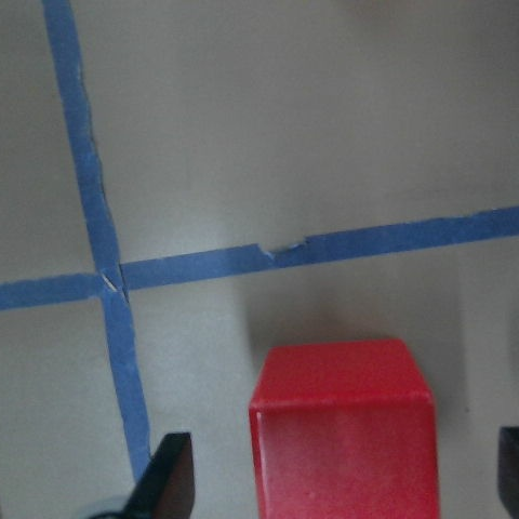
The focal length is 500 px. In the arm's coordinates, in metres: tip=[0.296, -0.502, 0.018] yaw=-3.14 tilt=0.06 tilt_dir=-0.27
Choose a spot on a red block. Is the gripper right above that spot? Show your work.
Red block: at (342, 411)
Going straight down, the gripper lands at: (343, 443)
Gap right in the image ≈ 0.000 m
Gap up in the image ≈ 0.022 m
Image right, in the arm's axes = (cos(yaw), sin(yaw)) = (cos(-3.14), sin(-3.14)) = (-1.000, -0.002)
Image up, in the arm's axes = (-sin(yaw), cos(yaw)) = (0.002, -1.000)
Move = gap right · image right + gap up · image up = 0.000 · (-1.000, -0.002) + 0.022 · (0.002, -1.000) = (0.000, -0.022) m
Target = tip + move = (0.296, -0.502) + (0.000, -0.022) = (0.296, -0.524) m
Distance to move = √(0.000² + (-0.022)²) = 0.022 m
Lined up (within 0.02 m)? 0.022 ≥ 0.02, so no
